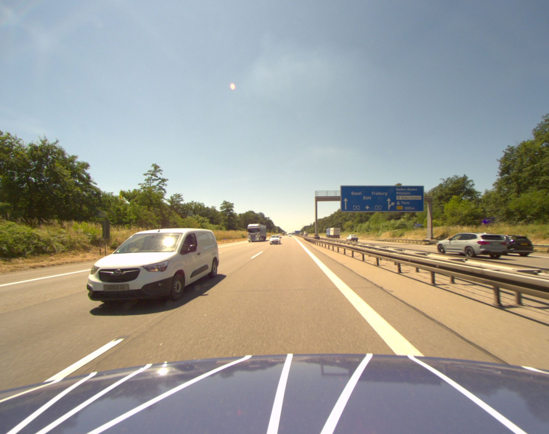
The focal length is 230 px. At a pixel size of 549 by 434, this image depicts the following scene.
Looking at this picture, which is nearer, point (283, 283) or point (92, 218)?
point (283, 283)

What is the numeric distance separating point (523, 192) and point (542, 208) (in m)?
4.79

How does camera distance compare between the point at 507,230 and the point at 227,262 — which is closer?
the point at 227,262

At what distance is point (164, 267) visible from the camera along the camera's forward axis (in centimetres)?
546

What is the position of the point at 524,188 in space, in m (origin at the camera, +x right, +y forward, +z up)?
(32.77, 28.81, 3.68)

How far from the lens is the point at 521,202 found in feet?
88.0

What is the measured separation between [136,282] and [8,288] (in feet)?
26.8

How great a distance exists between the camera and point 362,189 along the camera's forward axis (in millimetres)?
39642

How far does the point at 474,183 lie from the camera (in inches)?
2446

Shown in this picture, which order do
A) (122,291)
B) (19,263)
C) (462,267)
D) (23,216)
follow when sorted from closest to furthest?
1. (122,291)
2. (462,267)
3. (19,263)
4. (23,216)

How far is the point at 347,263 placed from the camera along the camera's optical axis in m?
12.1

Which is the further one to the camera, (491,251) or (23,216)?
(23,216)

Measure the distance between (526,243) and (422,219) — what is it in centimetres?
5085

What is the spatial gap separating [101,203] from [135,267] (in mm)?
32408

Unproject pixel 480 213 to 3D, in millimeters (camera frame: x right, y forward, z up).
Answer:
(47814, 51182, 767)

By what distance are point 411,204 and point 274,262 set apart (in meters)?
35.1

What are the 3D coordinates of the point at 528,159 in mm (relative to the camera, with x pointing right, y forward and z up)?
(36767, 32141, 8282)

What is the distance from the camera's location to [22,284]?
31.6 ft

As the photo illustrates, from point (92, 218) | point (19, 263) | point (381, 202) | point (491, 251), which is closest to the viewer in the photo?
point (491, 251)

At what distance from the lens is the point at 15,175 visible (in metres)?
23.6

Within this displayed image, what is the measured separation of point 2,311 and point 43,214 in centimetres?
2761

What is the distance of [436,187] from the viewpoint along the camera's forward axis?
68350 millimetres

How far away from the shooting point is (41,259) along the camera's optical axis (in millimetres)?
15514
